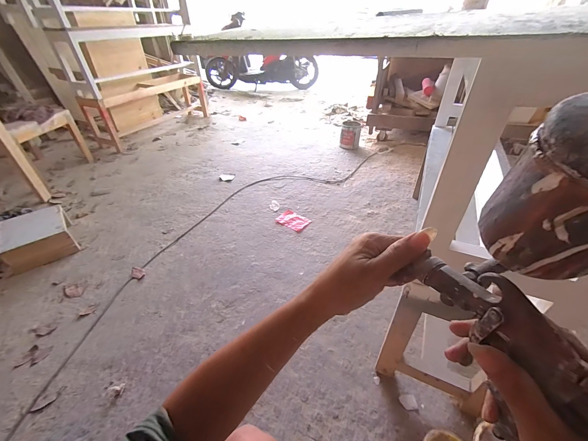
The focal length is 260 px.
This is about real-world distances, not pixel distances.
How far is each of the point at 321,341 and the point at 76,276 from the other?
1.255 meters

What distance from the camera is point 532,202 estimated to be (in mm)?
152

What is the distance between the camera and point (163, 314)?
3.558 ft

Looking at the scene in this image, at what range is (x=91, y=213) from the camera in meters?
1.788

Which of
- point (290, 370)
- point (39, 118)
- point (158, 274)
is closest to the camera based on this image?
point (290, 370)

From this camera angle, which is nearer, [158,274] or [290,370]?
[290,370]

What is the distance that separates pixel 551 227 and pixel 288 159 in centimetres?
218.3

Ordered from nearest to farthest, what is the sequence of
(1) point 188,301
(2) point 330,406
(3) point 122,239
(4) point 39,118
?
(2) point 330,406 → (1) point 188,301 → (3) point 122,239 → (4) point 39,118

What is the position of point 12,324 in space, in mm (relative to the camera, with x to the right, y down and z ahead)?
(-1209, 447, 1116)

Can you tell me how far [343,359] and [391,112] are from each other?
2274 mm

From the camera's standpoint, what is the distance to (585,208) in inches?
5.15

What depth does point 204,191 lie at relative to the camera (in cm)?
186.8

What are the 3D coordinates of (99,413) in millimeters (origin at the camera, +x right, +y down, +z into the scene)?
(-604, 598, 808)

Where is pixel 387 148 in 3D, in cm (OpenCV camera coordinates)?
(87.0, -66.3, 240.8)

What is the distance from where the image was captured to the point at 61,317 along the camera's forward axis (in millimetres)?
1113

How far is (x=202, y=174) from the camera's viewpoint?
2.124 m

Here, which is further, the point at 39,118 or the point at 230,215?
the point at 39,118

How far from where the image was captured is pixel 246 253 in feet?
4.390

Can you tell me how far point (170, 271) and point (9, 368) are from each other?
61.3cm

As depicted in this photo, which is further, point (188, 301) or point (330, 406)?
point (188, 301)

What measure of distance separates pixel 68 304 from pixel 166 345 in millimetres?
615

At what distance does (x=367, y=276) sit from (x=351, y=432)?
74.7cm

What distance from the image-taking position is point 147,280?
49.04 inches
